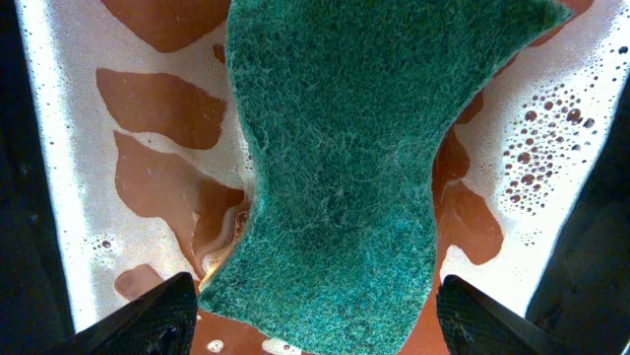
> What movement along the gripper's own three axes takes its tips to the green sponge at pixel (335, 169)? A rough figure will do.
Right 1 centimeter, up 4 centimeters, forward 0 centimeters
